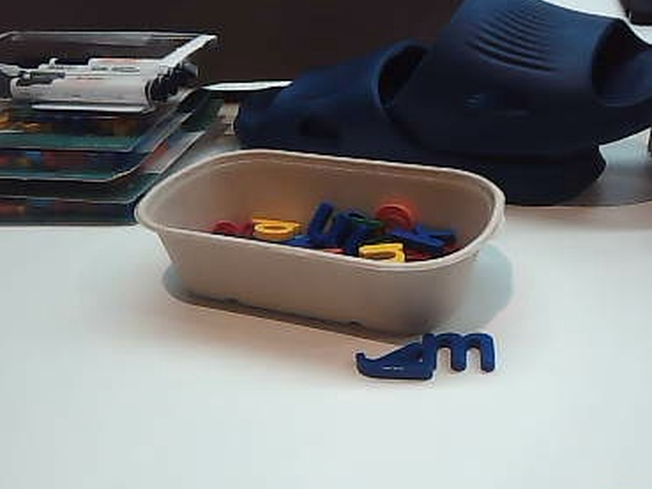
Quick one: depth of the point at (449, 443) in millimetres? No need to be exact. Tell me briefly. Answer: Around 321 millimetres.
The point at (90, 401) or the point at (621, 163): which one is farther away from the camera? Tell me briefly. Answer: The point at (621, 163) is farther.
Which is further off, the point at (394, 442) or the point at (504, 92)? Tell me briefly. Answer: The more distant is the point at (504, 92).
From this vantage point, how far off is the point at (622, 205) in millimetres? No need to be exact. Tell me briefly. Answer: 500 millimetres, roughly.
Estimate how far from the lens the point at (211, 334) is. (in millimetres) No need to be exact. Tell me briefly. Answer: It's about 404 millimetres away.
